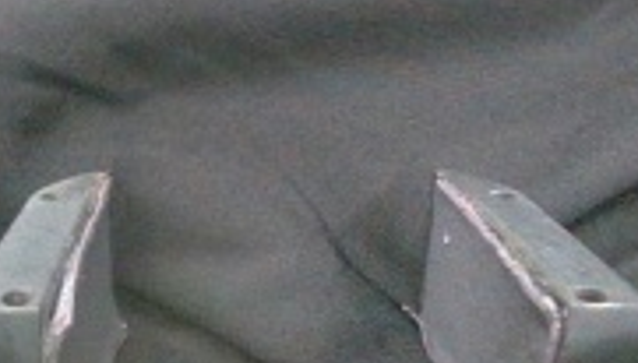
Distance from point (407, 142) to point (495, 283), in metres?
0.047 m

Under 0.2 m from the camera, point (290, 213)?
Yes

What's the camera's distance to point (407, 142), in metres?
0.129 m

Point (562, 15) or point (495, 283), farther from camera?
Point (562, 15)

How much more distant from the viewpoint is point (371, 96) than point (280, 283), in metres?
0.023 m

